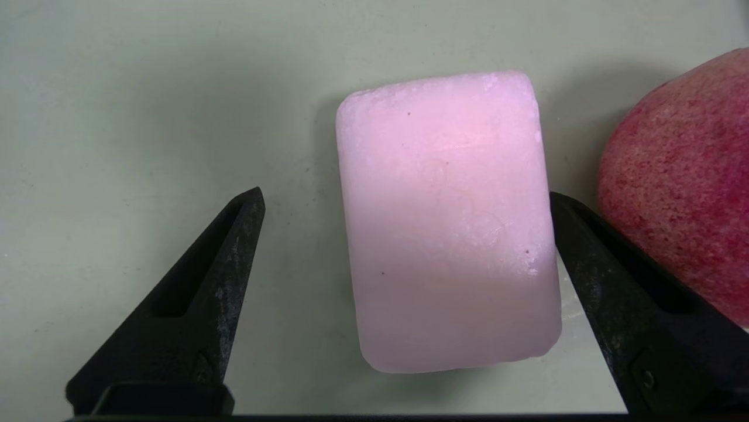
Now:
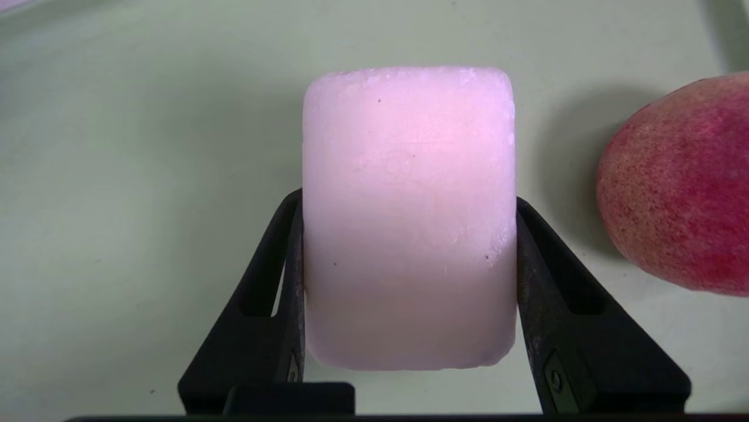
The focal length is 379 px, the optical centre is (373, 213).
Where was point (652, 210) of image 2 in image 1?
[672, 221]
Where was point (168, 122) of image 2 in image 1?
[77, 107]
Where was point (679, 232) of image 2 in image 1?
[711, 252]
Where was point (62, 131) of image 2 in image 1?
out of view
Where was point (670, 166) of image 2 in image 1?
[700, 161]
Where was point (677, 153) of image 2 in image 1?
[710, 144]
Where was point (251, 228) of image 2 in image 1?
[177, 237]
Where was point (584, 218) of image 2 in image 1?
hidden
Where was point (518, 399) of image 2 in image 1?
out of view
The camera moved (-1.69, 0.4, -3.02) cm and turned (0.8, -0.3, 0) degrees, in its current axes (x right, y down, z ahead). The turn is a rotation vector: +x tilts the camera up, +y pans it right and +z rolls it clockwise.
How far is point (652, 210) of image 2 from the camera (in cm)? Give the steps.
Same point in image 1: (672, 221)
Lens distortion: small
Corrected for the turn = (672, 221) rotated by (-0.8, 0.3, 0) degrees = (675, 226)
Parallax in x = 675 - 652 = 23 px
Pixels from centre = 675 - 373 = 302 px
Depth = (focal length * move right - pixels from centre * move ahead) / parallax = (379 * (-1.69) - 302 * (-3.02)) / 23 = (-640.51 - (-912.04)) / 23 = 271.53 / 23 = 11.8 cm
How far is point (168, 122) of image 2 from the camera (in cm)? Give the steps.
Same point in image 1: (77, 107)
Lens distortion: small
Corrected for the turn = (77, 107) rotated by (-0.8, 0.3, 0) degrees = (81, 113)
Parallax in x = 81 - 168 = -87 px
Pixels from centre = 81 - 373 = -292 px
Depth = (focal length * move right - pixels from centre * move ahead) / parallax = (379 * (-1.69) - (-292) * (-3.02)) / (-87) = (-640.51 - 881.84) / (-87) = -1522.35 / (-87) = 17.5 cm
